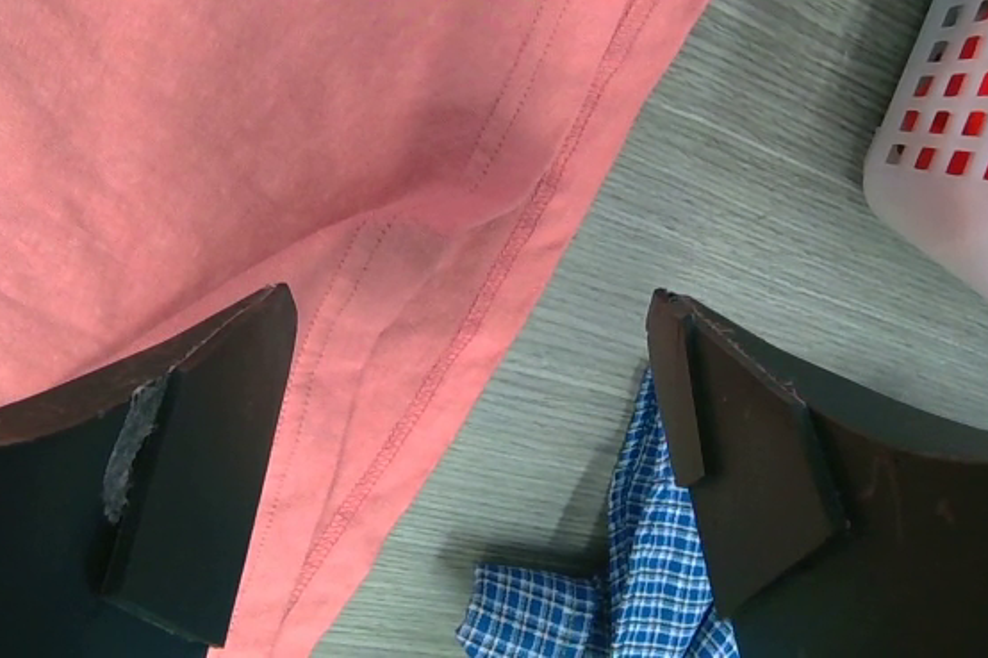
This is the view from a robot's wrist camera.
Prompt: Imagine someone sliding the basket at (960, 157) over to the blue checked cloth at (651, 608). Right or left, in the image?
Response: left

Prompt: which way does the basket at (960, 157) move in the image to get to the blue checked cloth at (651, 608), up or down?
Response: down

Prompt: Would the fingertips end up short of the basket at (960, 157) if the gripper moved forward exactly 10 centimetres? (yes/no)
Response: no

